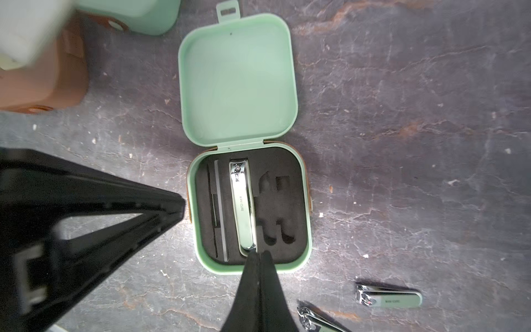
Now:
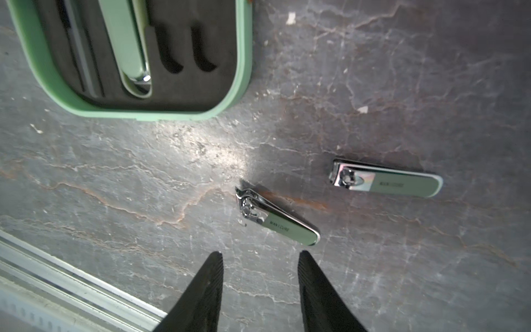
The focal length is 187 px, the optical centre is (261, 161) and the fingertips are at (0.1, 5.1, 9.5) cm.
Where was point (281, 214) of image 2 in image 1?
[328, 324]
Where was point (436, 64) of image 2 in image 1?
[396, 233]
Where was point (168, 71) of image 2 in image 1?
[267, 244]
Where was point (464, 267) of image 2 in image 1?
out of view
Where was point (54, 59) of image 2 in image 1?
[203, 242]
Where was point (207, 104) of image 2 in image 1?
[288, 260]
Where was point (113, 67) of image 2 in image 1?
[236, 244]
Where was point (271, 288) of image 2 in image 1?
out of view
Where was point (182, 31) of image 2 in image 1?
[273, 223]
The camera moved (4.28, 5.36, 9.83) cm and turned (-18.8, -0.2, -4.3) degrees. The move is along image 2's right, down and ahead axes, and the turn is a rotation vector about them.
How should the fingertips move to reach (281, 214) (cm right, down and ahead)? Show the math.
Match in image 1: (328, 324)
Lens distortion: small, but non-square pixels can throw off triangulation
Estimated depth: about 11.9 cm
Right of the camera: about 1.3 cm
Down from the camera: about 3.2 cm
From the fingertips = (right, down, depth) - fingertips = (1.3, 3.2, 11.9) - (0.1, 5.1, 9.5) = (1.2, -1.9, 2.4) cm
Would the fingertips close on that exact spot? no
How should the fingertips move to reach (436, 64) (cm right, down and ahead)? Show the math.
Match in image 1: (396, 233)
Lens distortion: small, but non-square pixels can throw off triangulation
Estimated depth: about 8.4 cm
Right of the camera: about 8.0 cm
Down from the camera: about -4.1 cm
From the fingertips = (right, down, depth) - fingertips = (8.0, -4.1, 8.4) - (0.1, 5.1, 9.5) = (7.9, -9.2, -1.1) cm
Would the fingertips close on that exact spot? no
